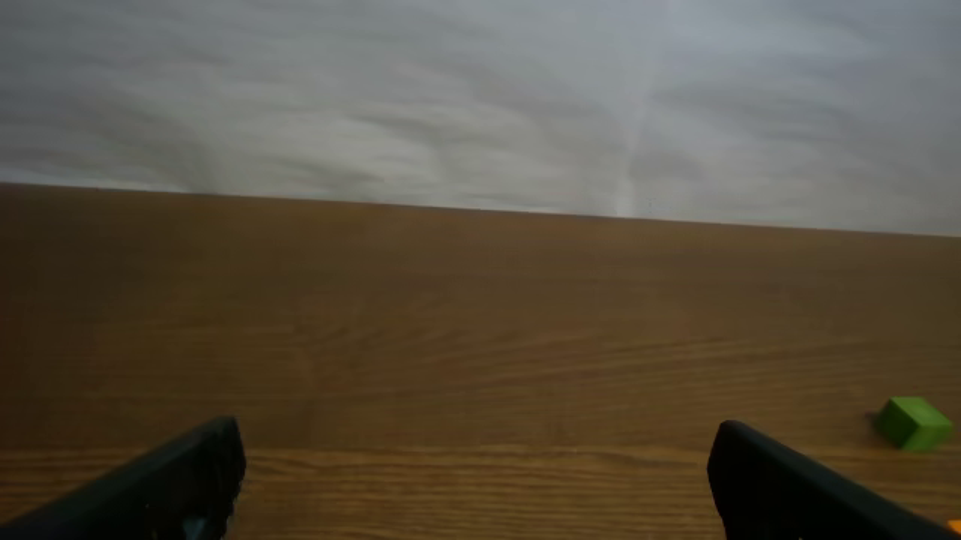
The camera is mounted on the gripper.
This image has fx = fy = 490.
distance left right from fingers to the green cube located at (x=912, y=425)? Answer: Right 29.4 cm
Please estimate how far the green cube located at (x=912, y=425) lies ahead of the gripper tips along its pointing axis. Answer: 20.0 cm
